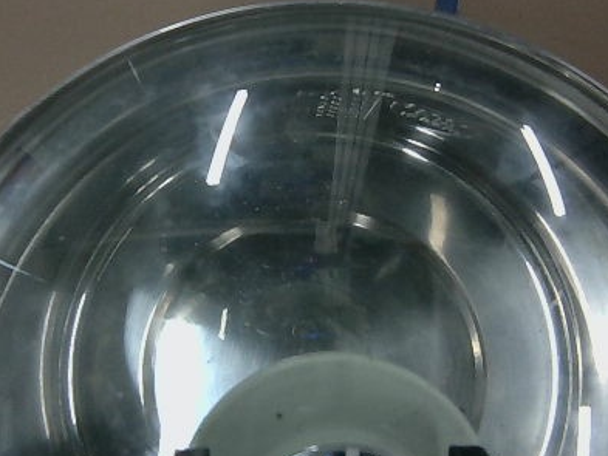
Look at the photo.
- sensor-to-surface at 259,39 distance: 19.1 cm
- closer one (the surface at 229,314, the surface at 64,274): the surface at 64,274
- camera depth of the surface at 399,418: 15.3 cm
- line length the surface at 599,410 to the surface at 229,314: 13.7 cm
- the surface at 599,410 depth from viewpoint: 24.2 cm
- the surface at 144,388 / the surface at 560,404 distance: 15.5 cm
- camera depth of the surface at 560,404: 25.9 cm
